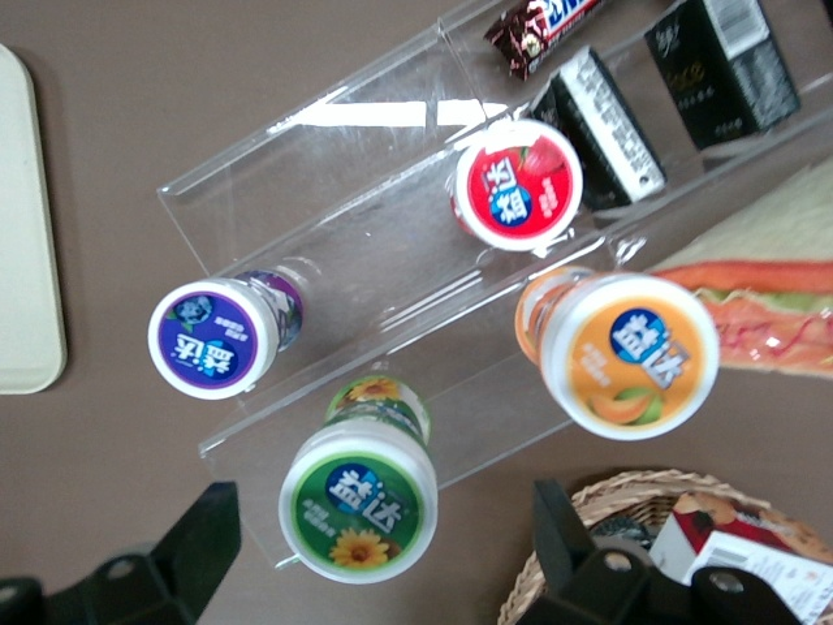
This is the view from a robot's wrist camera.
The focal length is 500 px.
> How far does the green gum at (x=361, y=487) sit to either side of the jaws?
1.1 cm left
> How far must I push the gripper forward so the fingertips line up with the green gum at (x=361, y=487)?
1.4 cm
